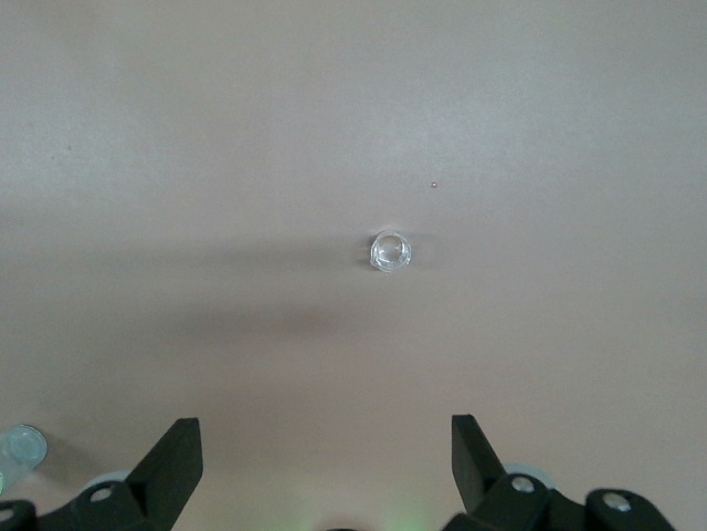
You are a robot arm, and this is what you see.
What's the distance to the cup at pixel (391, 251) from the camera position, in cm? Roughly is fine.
60
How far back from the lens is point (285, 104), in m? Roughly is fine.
0.57
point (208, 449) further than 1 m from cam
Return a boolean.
false
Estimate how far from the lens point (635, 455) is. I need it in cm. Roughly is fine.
64
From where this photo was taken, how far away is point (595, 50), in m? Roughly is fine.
0.54
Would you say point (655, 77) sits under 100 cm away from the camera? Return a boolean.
true
